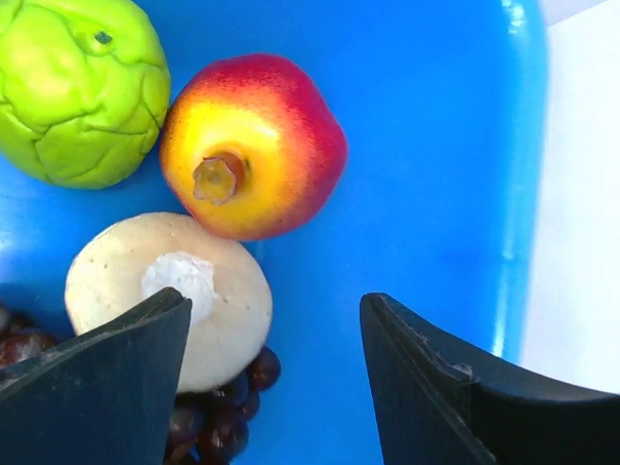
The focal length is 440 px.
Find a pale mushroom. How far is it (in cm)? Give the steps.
Position in the image: (198, 270)
Endpoints: (85, 247), (262, 347)
Apparent size = √((262 − 85)² + (347 − 247)²) = 203 px
True size ≈ 7.7 cm
Depth = focal length × true size ÷ apparent size = 440 × 7.7 ÷ 203 = 16.7 cm
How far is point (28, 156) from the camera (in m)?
0.14
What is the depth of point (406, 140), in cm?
16.5
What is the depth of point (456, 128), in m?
0.15
